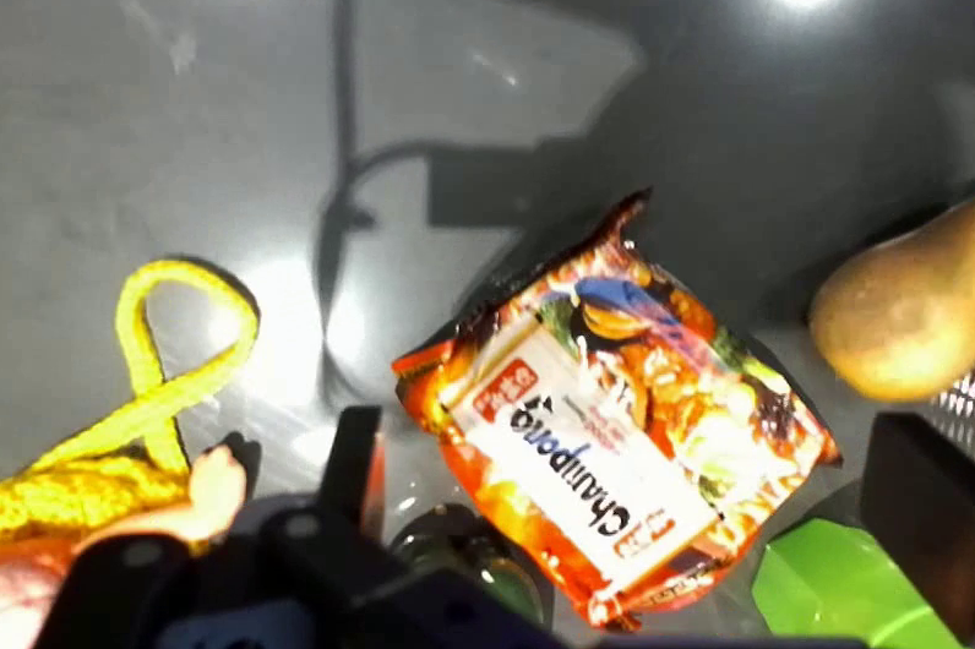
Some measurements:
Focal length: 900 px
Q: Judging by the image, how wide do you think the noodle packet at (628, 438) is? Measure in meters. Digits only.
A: 0.128
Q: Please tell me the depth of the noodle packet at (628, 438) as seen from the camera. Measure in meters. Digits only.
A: 0.377
